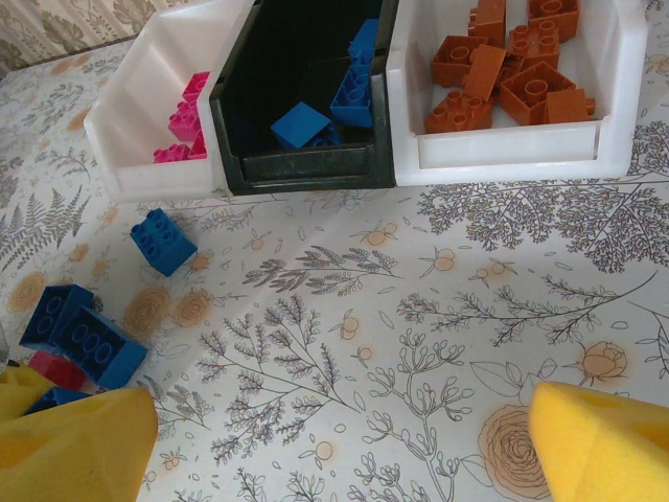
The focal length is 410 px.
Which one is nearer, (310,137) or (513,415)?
(513,415)

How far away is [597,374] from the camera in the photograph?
0.19 metres

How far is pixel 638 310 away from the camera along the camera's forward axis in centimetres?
19.7

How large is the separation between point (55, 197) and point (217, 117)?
0.27 meters

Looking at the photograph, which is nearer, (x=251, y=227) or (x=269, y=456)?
(x=269, y=456)

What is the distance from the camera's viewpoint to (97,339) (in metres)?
0.28

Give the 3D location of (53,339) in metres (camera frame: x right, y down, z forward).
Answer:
(-0.203, 0.063, 0.288)

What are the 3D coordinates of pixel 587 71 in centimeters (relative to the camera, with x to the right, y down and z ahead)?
(15.3, -11.0, 24.7)

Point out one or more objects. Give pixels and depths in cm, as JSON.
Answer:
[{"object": "table", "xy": [439, 356], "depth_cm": 21.8}, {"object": "containers", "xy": [303, 173], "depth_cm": 27.2}]

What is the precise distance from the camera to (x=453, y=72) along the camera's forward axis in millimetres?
291

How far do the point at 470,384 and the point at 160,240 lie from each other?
0.24 meters

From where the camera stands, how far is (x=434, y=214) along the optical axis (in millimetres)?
262

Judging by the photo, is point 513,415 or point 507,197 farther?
point 507,197

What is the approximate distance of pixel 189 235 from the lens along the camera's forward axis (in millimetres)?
328

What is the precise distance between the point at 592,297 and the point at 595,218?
0.160 ft

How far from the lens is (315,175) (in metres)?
0.27

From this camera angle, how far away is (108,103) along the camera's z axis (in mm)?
329

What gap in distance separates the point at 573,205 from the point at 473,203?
0.184 ft
